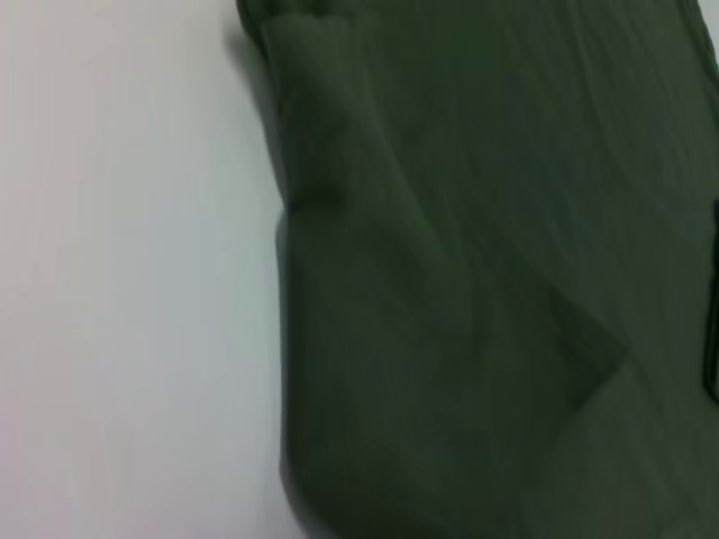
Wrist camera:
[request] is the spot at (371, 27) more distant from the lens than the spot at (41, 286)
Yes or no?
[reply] yes
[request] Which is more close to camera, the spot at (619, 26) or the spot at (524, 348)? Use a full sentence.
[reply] Of the two, the spot at (619, 26) and the spot at (524, 348), the one nearest the camera is the spot at (524, 348).
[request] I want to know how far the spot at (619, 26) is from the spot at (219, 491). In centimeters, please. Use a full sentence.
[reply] The Euclidean distance from the spot at (619, 26) to the spot at (219, 491) measures 43.6 centimeters.
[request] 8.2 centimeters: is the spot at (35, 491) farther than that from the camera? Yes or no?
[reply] yes
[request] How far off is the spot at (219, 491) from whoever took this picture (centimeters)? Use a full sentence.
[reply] In this image, the depth of the spot at (219, 491) is roughly 17.7 centimeters.
